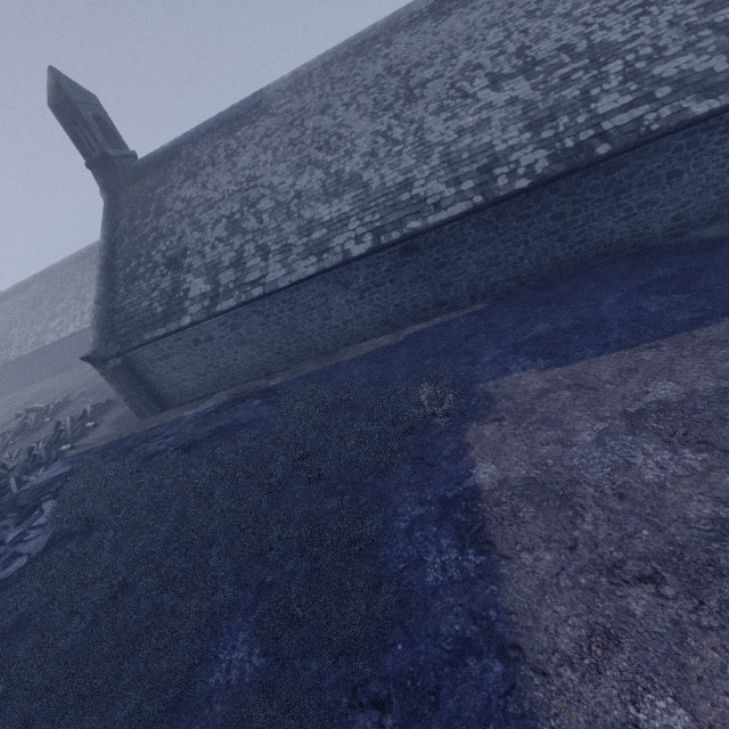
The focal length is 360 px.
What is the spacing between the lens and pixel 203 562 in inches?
259

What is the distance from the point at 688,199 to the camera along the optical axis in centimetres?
977

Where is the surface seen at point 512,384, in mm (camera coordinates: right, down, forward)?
(3151, 426, 7785)

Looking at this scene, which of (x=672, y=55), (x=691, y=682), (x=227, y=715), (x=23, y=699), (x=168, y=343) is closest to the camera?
(x=691, y=682)

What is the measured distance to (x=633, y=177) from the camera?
31.6ft

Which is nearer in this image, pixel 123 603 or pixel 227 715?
pixel 227 715

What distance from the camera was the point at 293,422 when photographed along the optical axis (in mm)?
9594

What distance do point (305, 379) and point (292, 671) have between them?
8396mm

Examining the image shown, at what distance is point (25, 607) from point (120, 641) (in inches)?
152

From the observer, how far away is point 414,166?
36.8 ft

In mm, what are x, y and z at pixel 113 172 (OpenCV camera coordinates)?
(-11020, -8421, 15992)

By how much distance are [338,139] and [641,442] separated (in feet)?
40.9

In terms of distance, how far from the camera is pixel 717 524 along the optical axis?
4.26m

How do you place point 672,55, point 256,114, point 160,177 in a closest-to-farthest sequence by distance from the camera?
point 672,55 < point 256,114 < point 160,177

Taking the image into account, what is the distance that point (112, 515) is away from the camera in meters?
9.16

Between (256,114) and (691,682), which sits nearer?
(691,682)

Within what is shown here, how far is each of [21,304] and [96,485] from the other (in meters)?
39.1

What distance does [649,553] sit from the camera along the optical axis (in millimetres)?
4285

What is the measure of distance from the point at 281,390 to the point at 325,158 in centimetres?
806

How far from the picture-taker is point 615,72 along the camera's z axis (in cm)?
975

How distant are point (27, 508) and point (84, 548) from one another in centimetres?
575

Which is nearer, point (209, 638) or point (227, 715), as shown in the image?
point (227, 715)

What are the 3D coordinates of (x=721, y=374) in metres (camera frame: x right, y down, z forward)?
(5.82, 0.16, 5.94)
